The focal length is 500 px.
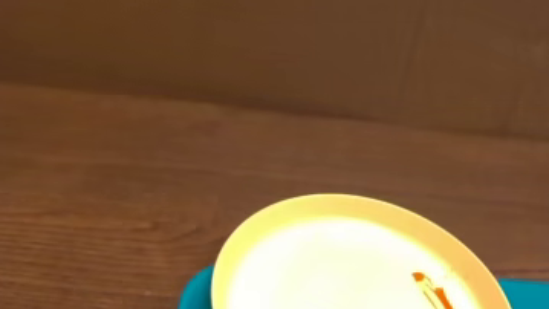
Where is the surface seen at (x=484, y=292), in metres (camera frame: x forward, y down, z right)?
(0.318, 0.090, 0.136)

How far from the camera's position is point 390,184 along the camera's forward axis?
48.8cm

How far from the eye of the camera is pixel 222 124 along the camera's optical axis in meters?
0.558

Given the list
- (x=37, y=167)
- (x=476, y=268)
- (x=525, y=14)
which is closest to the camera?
(x=476, y=268)

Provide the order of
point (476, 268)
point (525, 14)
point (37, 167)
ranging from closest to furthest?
point (476, 268) → point (37, 167) → point (525, 14)

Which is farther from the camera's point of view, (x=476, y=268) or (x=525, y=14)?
(x=525, y=14)

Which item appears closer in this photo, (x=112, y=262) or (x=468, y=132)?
(x=112, y=262)

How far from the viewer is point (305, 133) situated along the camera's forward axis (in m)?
0.563

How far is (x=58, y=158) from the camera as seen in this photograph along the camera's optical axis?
1.495 ft

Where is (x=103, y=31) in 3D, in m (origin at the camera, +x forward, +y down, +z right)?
(0.580, -0.142, -0.199)

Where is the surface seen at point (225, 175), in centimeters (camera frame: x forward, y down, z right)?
(46.6, 2.0, -4.6)

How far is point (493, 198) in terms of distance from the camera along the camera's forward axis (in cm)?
48.7

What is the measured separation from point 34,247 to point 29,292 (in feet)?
0.151

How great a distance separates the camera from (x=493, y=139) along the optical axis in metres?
0.611

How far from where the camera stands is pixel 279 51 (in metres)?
0.580

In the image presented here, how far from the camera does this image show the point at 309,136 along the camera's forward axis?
55.6cm

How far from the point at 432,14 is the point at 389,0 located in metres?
0.051

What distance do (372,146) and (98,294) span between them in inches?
13.43

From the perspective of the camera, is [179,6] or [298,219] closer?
[298,219]

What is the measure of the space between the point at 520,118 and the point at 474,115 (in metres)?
0.058

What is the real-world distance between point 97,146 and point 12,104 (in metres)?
0.136

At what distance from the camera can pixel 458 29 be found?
1.843ft

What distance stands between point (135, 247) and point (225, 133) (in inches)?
8.10
